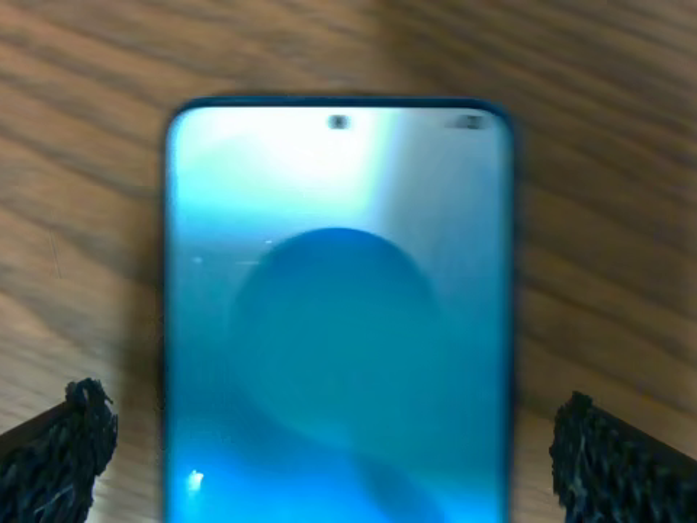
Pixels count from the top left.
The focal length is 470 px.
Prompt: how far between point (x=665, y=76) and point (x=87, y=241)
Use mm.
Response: 141 mm

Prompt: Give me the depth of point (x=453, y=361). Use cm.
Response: 10.2 cm

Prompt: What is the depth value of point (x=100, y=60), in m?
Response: 0.106 m

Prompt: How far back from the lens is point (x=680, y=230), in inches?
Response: 4.5 in

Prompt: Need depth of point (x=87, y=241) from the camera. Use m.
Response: 0.105 m

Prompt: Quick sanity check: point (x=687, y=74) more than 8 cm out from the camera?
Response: yes

